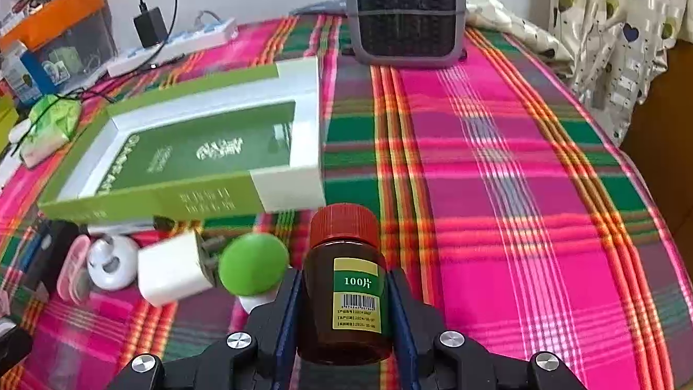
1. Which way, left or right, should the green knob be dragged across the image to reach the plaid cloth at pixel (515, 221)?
Right
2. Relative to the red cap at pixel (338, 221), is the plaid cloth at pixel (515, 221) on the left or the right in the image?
Right
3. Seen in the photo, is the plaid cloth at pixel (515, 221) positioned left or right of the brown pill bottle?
Right
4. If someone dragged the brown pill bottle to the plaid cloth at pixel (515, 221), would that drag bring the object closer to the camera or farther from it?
Farther
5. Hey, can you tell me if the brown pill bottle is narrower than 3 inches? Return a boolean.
True
